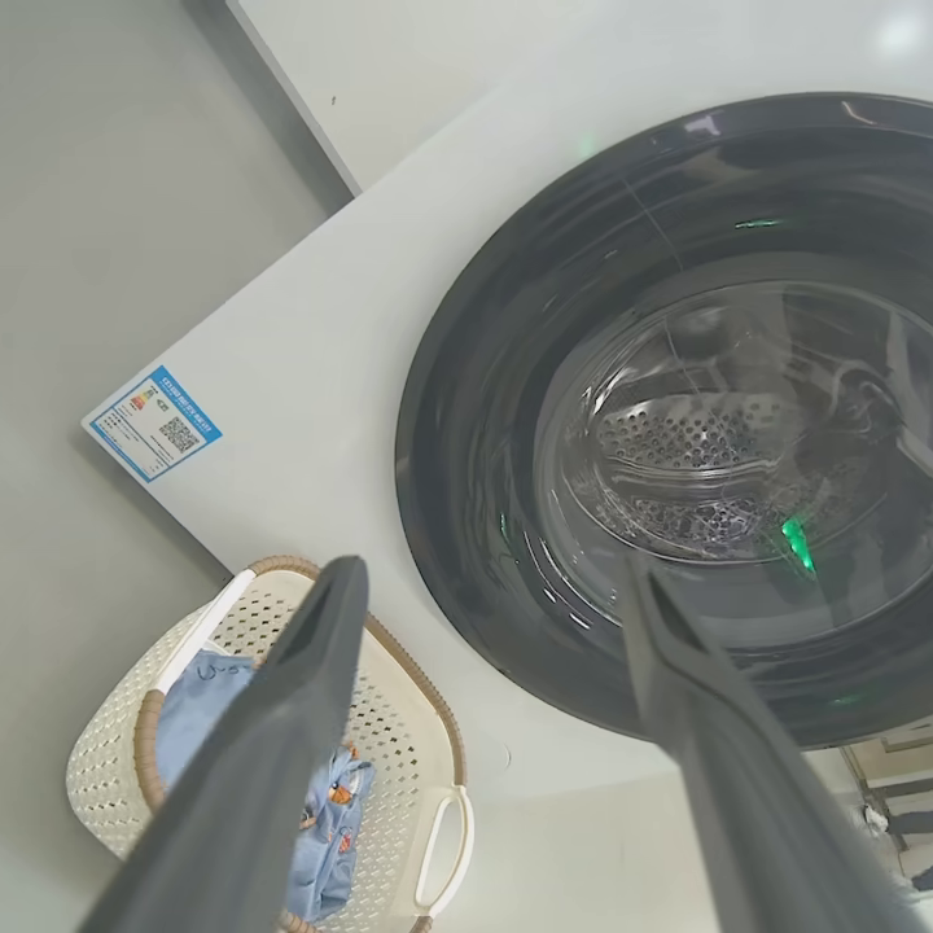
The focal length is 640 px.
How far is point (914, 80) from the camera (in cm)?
30.6
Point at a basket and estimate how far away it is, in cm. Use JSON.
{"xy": [402, 727], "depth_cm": 59.9}
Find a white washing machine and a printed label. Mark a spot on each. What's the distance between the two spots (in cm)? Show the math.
White washing machine: pixel (800, 312), depth: about 39.0 cm
Printed label: pixel (154, 425), depth: about 48.6 cm
Gap in the image plane: about 44.7 cm
Depth gap = 48.6 - 39.0 = 9.6 cm
Straight-line distance = sqrt(gap in the image plane^2 + depth gap^2) = sqrt(44.7^2 + 9.6^2) = 45.7 cm
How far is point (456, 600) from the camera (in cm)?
49.8
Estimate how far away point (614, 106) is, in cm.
33.4
